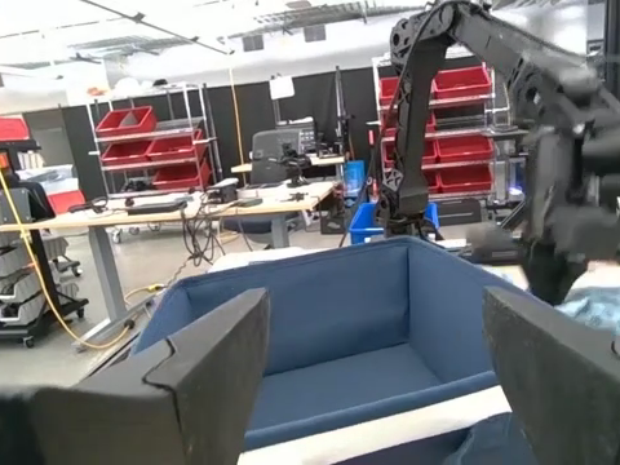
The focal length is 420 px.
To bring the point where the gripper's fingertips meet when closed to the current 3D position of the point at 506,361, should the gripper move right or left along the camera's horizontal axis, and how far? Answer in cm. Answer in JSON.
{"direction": "right", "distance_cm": 2.6}

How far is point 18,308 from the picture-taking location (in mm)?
2639

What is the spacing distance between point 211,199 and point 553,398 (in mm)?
2359

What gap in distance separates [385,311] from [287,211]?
5.163 feet

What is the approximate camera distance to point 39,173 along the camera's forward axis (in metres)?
2.50

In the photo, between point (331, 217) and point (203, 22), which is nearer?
point (331, 217)

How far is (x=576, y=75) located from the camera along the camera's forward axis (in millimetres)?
406

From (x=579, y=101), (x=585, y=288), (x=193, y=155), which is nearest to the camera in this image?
(x=579, y=101)

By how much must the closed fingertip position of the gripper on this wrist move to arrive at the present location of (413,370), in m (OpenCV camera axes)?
(0.098, 0.134, 0.351)

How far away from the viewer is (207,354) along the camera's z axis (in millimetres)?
71

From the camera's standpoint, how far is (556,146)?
0.41 m

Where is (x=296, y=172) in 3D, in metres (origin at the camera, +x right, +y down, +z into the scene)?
(-0.082, -0.382, 2.682)

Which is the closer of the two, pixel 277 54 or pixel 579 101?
pixel 579 101

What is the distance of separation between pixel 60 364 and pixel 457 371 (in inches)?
102.58

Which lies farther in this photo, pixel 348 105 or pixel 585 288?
pixel 348 105

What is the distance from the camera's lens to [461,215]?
379.4 cm

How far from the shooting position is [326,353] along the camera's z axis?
1.659 feet

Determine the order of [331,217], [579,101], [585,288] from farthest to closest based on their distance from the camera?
[331,217] → [585,288] → [579,101]

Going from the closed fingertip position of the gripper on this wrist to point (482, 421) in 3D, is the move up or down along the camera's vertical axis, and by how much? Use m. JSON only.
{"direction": "down", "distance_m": 0.084}

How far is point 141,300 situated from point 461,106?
316.1 centimetres

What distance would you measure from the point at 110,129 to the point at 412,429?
519.6 cm

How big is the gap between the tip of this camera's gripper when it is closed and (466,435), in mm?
163

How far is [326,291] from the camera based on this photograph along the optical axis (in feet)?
1.62

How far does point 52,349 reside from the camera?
260.7 centimetres

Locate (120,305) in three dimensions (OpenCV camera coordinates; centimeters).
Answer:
(-125.9, 48.8, 287.6)

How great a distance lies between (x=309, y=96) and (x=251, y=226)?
108.05 inches

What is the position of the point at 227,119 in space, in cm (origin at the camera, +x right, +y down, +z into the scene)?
(-95.1, -132.2, 497.5)
